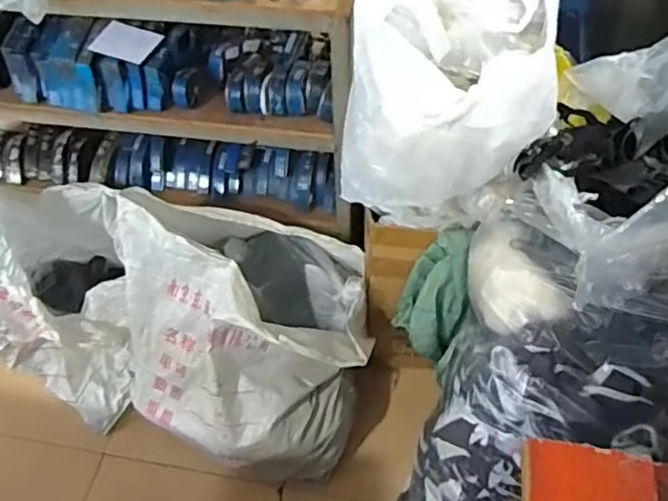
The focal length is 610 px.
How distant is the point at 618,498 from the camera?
0.536m

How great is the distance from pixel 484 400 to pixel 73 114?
3.520 ft

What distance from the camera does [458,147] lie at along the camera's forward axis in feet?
3.678

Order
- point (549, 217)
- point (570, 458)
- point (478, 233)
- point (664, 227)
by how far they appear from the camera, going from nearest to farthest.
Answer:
1. point (570, 458)
2. point (664, 227)
3. point (549, 217)
4. point (478, 233)

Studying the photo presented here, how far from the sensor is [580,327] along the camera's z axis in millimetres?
1000

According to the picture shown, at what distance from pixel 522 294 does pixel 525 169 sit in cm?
24.2

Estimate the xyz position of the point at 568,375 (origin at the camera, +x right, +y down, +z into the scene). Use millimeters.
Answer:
(399, 213, 1034)

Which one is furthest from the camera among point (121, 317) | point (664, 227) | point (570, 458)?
point (121, 317)

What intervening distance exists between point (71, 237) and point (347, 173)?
0.841 m

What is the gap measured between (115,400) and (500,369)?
3.413ft

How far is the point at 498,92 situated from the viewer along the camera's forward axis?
1.040 metres

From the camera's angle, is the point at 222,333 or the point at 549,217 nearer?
the point at 549,217

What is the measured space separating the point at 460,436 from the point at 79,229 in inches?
43.90

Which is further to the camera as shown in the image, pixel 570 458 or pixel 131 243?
pixel 131 243

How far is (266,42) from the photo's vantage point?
1477 mm

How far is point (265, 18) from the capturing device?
45.89 inches

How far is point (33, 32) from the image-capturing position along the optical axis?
1.395m

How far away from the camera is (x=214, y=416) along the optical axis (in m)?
1.418

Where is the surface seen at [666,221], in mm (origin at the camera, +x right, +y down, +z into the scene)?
(485, -43, 890)

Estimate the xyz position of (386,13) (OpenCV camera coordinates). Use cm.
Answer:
(8.8, -39.4, 102.4)

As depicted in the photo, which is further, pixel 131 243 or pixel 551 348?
pixel 131 243

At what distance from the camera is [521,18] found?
3.818 ft

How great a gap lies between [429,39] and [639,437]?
2.551 ft
